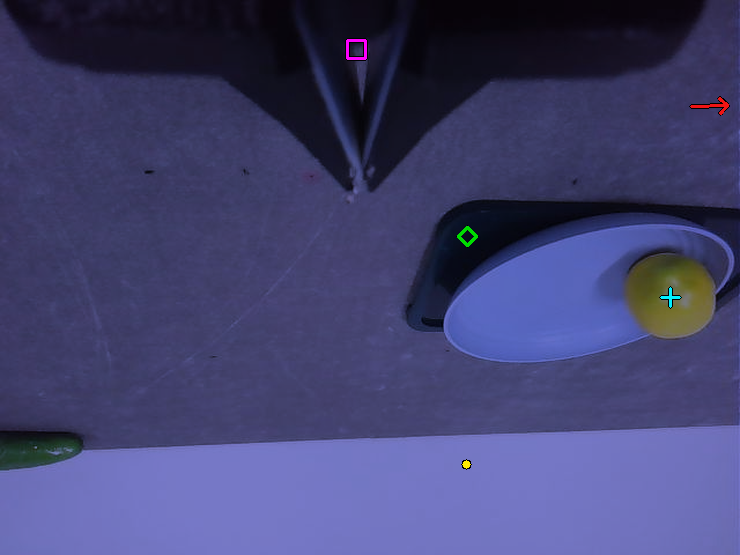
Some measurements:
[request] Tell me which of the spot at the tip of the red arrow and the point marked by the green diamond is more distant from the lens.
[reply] the point marked by the green diamond
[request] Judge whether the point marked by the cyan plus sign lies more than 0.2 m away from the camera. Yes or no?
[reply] yes
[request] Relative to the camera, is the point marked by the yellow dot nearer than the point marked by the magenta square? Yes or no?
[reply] no
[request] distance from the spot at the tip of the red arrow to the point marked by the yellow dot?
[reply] 0.59 m
